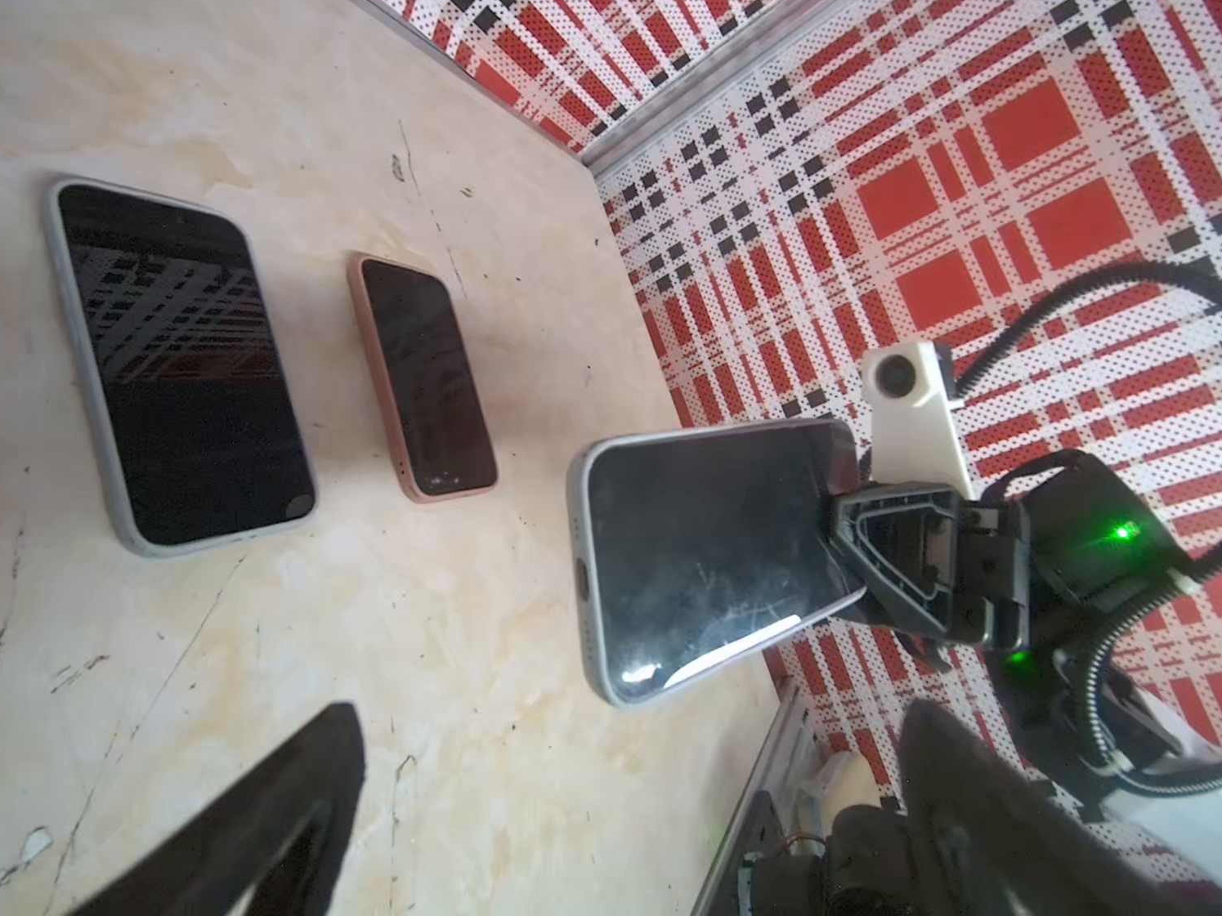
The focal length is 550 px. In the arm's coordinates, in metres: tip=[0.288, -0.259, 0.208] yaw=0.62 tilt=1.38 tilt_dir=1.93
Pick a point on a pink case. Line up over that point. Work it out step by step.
Pink case: pixel (425, 377)
Going straight down, the gripper lands at: (133, 873)
Offset right in the picture ≈ 0.027 m
Offset up in the picture ≈ 0.234 m
Picture right, in the arm's axes = (cos(yaw), sin(yaw)) = (cos(0.62), sin(0.62)) = (0.814, 0.581)
Picture up, in the arm's axes = (-sin(yaw), cos(yaw)) = (-0.581, 0.814)
Move = offset right × picture right + offset up × picture up = 0.027 × (0.814, 0.581) + 0.234 × (-0.581, 0.814) = (-0.114, 0.206) m
New position = tip + move = (0.288, -0.259) + (-0.114, 0.206) = (0.174, -0.053) m
Length of the move = √((-0.114)² + 0.206²) = 0.235 m
Lined up to begin with (within 0.02 m)? 0.235 ≥ 0.02, so no
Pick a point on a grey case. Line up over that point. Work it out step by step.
Grey case: pixel (184, 368)
Going straight down, the gripper lands at: (133, 873)
Offset right in the picture ≈ -0.072 m, after correcting for the viewing angle (in raw pixels, the point is right of the landing spot)
Offset up in the picture ≈ 0.151 m
Picture right, in the arm's axes = (cos(yaw), sin(yaw)) = (cos(0.62), sin(0.62)) = (0.814, 0.581)
Picture up, in the arm's axes = (-sin(yaw), cos(yaw)) = (-0.581, 0.814)
Move = offset right × picture right + offset up × picture up = -0.072 × (0.814, 0.581) + 0.151 × (-0.581, 0.814) = (-0.146, 0.081) m
New position = tip + move = (0.288, -0.259) + (-0.146, 0.081) = (0.142, -0.178) m
Length of the move = √((-0.146)² + 0.081²) = 0.167 m
Lined up to begin with (within 0.02 m)? 0.167 ≥ 0.02, so no
